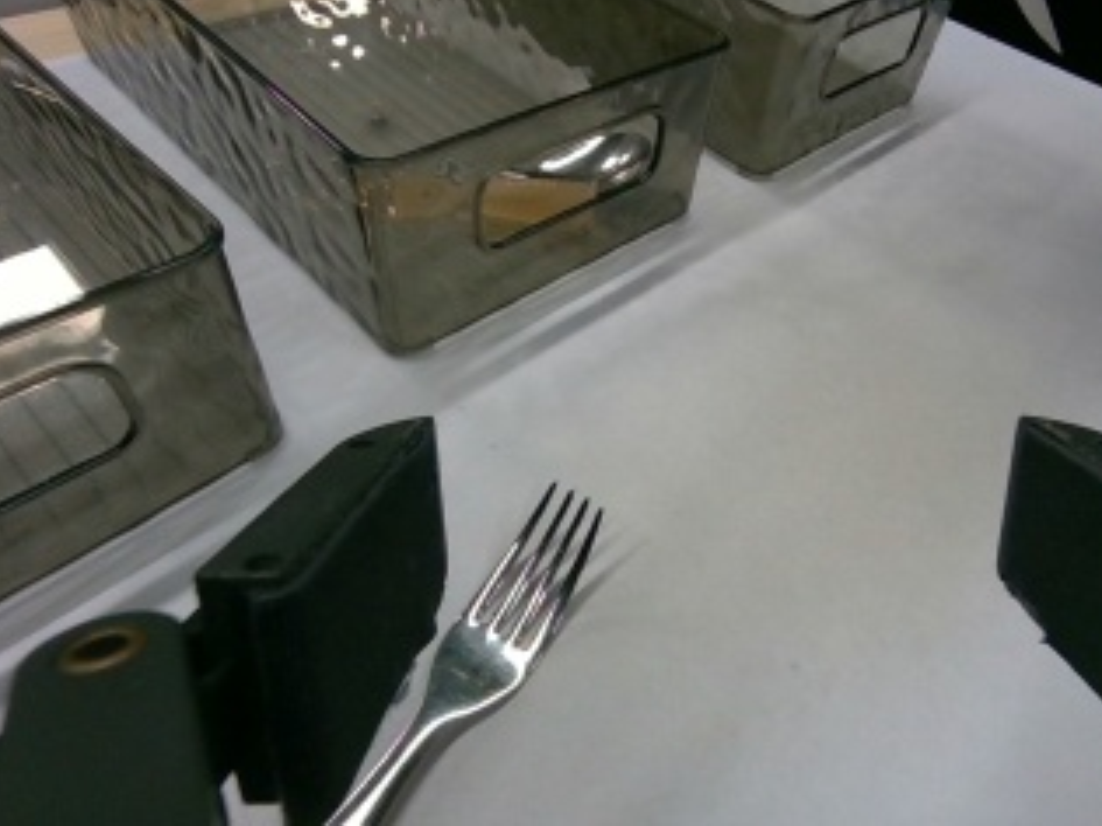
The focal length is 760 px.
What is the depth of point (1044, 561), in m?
0.089
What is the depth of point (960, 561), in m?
0.237
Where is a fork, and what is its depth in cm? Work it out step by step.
Location: (491, 645)
Opposite edges: (439, 650), (508, 698)
Span in the image = sqrt((508 - 439)^2 + (698 - 650)^2) = 84 px
Real span ≈ 2.2 cm
Depth = focal length * real span / span in the image = 760 * 2.2 / 84 = 19.9 cm
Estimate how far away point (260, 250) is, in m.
0.283
